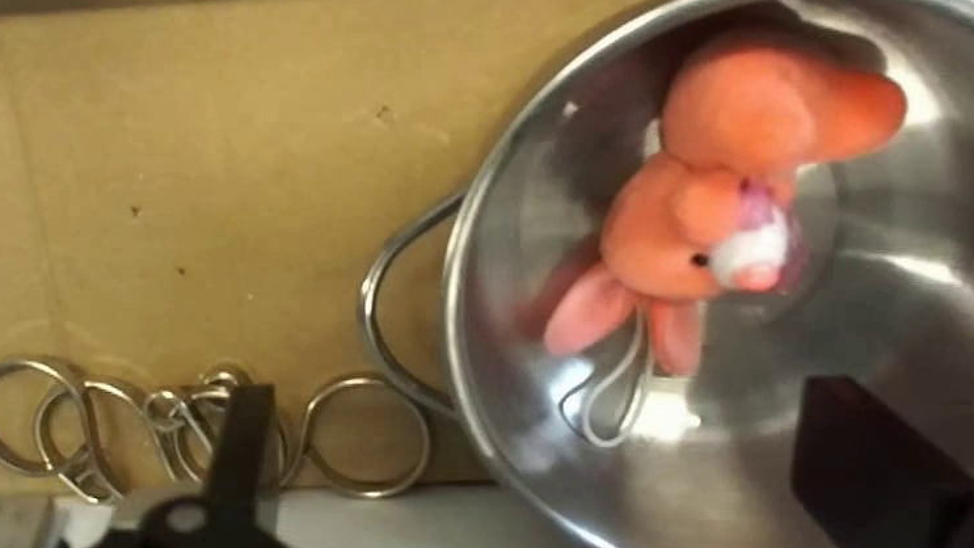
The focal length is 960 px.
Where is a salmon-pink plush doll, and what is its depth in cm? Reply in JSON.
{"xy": [771, 109], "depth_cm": 17.8}
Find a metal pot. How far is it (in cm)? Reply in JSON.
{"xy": [957, 302], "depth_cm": 20.5}
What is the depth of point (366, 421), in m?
0.251
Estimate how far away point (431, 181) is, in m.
0.232
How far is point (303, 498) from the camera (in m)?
0.258
